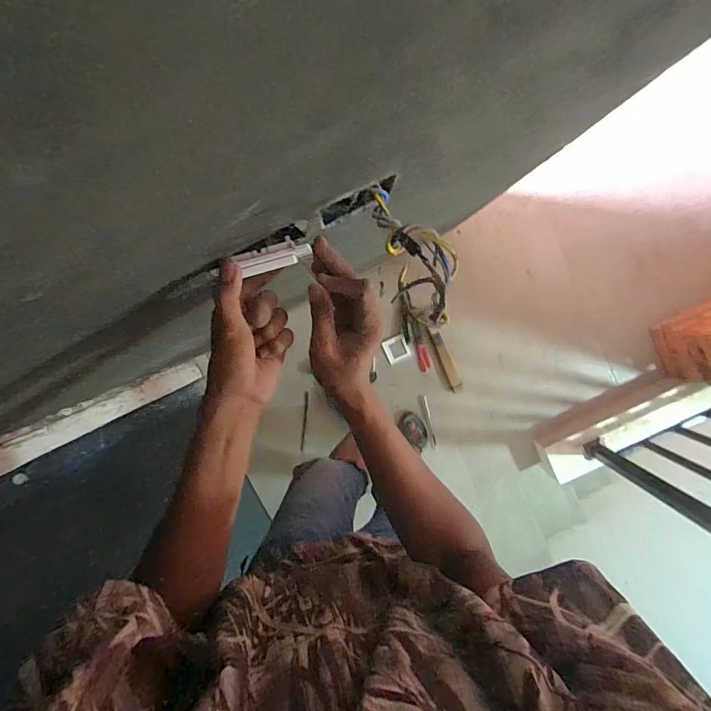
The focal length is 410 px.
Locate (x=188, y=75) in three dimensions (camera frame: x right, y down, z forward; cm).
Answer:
(-19.7, -32.8, 48.3)

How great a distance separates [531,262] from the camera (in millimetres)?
1414

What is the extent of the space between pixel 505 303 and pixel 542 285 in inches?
5.24

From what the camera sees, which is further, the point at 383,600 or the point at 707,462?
the point at 707,462

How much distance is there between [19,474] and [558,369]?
1.505m

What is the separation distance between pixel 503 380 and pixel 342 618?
1.255 metres

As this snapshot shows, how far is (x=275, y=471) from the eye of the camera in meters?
1.387

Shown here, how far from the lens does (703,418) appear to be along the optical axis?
1.244 m

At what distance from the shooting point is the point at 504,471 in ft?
4.846

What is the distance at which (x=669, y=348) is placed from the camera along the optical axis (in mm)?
1321

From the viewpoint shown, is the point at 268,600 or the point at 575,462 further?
the point at 575,462

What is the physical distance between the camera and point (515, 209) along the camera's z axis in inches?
53.48

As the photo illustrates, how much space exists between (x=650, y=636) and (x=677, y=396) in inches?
51.15

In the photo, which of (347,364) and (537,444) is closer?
(347,364)

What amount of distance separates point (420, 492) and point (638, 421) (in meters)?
1.252

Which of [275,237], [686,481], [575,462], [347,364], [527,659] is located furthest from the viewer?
[575,462]

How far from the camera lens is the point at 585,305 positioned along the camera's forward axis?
55.66 inches

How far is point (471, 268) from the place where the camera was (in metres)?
1.445

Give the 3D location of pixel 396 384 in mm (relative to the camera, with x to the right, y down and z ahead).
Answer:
(148, 104, 1470)

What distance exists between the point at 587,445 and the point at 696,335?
45.1 centimetres

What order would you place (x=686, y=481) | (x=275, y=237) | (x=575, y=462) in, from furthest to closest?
1. (x=575, y=462)
2. (x=686, y=481)
3. (x=275, y=237)

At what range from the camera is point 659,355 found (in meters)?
1.363

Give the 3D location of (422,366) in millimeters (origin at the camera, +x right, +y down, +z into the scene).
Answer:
(235, 39, 1432)
